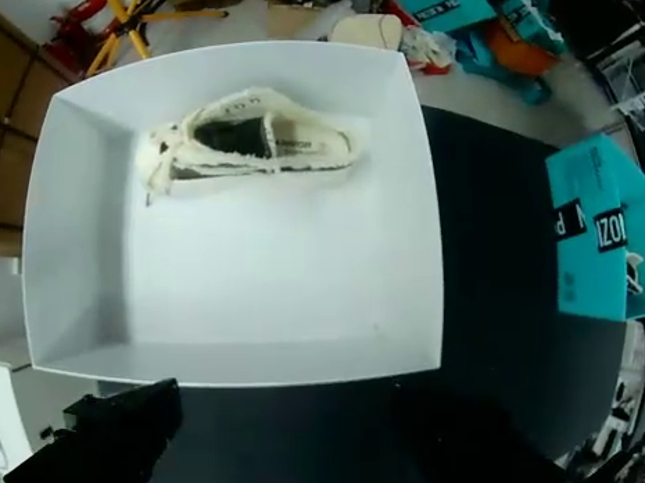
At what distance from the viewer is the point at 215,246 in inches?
13.21

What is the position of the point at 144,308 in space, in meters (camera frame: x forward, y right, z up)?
(0.314, -0.223, -0.080)

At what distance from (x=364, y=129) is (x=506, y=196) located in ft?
0.834

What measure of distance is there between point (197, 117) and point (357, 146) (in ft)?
0.608

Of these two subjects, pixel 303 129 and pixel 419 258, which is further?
pixel 303 129

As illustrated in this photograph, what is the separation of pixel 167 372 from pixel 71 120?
0.308m

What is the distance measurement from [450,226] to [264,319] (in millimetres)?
277

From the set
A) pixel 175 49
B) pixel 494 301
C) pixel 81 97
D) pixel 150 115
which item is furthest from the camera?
pixel 175 49

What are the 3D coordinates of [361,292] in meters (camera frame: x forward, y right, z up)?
(0.352, 0.048, -0.061)

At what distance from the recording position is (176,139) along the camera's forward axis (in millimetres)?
273

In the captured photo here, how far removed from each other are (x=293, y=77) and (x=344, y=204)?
16.5 cm

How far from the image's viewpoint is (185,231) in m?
0.333

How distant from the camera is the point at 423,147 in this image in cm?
23.9

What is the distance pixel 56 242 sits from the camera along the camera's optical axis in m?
0.218

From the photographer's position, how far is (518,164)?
16.58 inches

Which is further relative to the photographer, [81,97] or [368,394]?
[368,394]

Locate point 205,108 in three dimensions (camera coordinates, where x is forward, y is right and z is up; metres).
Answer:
(0.268, -0.115, 0.143)

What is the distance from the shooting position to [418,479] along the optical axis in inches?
13.03

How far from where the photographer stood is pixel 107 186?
320 millimetres

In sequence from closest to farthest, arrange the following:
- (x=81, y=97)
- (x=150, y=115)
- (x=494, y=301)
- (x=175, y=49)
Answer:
(x=81, y=97), (x=150, y=115), (x=494, y=301), (x=175, y=49)

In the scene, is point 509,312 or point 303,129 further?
point 509,312

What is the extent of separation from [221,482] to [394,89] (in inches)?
21.61

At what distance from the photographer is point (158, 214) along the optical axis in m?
0.331
